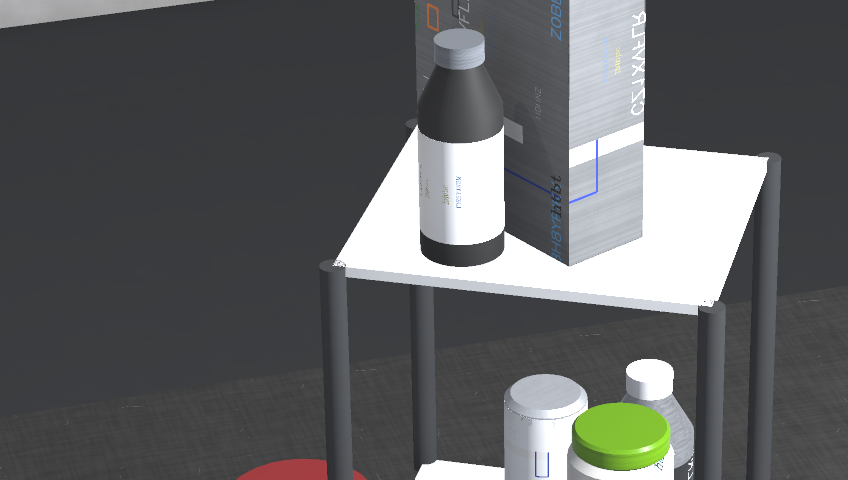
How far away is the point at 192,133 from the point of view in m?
4.440

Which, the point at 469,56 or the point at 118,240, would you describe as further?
the point at 118,240

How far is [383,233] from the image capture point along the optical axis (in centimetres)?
203.5

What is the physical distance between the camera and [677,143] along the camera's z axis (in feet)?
14.388

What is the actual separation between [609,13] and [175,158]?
2.479 m

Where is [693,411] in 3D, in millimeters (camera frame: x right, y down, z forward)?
(191, 122, 2354)

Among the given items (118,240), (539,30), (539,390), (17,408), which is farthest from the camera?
(118,240)

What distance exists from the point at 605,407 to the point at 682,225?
0.423 ft

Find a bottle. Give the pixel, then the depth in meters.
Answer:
(460, 155), 1.960 meters

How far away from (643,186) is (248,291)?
1.995m

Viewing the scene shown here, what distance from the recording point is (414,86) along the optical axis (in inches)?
179.44

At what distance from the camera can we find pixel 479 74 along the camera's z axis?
1953mm

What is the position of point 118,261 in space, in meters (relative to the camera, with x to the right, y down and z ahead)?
(-0.380, 0.027, 4.122)

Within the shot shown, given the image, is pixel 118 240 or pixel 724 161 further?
pixel 118 240

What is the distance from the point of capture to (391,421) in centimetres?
234.9

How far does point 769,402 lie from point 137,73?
2.521 meters

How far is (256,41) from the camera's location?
470.1 centimetres

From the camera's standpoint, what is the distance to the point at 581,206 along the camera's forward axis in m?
1.979
